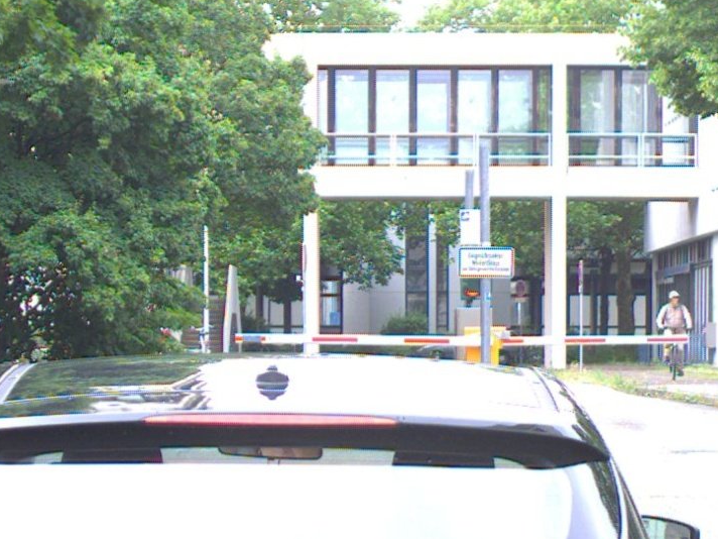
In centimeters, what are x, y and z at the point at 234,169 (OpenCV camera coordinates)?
(-218, -175, 6067)

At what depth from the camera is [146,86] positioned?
5615 cm

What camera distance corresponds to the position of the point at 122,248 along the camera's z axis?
184ft

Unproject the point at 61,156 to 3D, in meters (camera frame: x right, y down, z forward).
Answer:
(-4.93, -1.85, 57.14)

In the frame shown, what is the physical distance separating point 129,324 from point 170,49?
19.1 feet

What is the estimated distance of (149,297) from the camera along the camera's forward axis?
56.5m

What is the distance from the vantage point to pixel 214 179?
198ft

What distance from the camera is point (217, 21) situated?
193 ft

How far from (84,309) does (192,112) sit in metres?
5.61

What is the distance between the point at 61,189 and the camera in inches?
2227

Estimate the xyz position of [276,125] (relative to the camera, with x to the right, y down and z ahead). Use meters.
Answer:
(-1.53, -2.66, 64.63)

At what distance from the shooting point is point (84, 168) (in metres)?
57.1

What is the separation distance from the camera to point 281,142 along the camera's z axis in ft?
211

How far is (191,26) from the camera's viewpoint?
198ft
